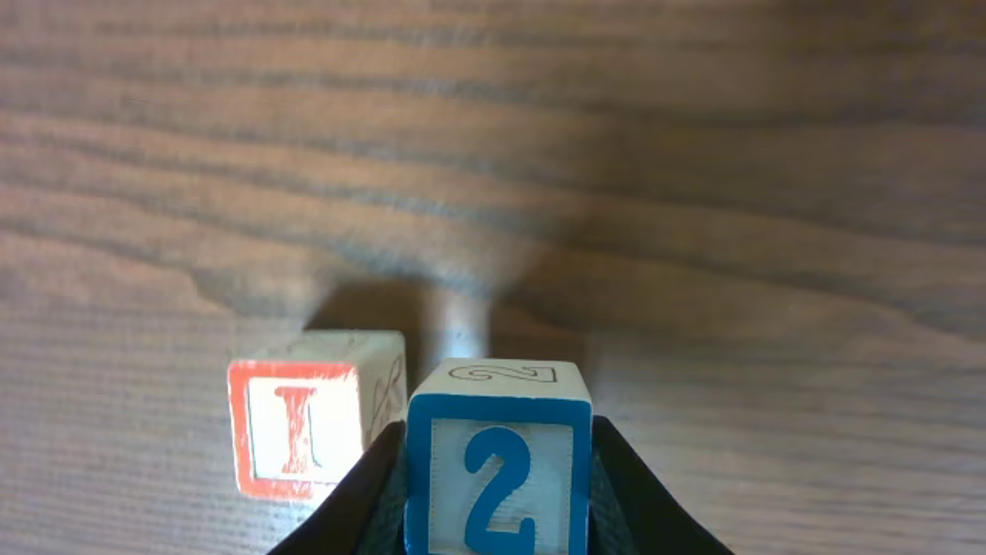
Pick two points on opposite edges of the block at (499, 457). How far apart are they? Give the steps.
Physical span ≈ 2.9 cm
Edge pixels: (407, 457), (590, 457)
Span in pixels = 590 − 407 = 183 px
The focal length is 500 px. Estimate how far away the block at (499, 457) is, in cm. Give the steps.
Distance = focal length × physical span / span in pixels = 500 × 2.9 / 183 = 7.9 cm
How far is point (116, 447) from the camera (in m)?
0.149
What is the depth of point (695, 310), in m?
0.118
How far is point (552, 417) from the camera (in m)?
0.077
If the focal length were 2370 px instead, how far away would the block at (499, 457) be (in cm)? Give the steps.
Distance = focal length × physical span / span in pixels = 2370 × 2.9 / 183 = 37.6 cm
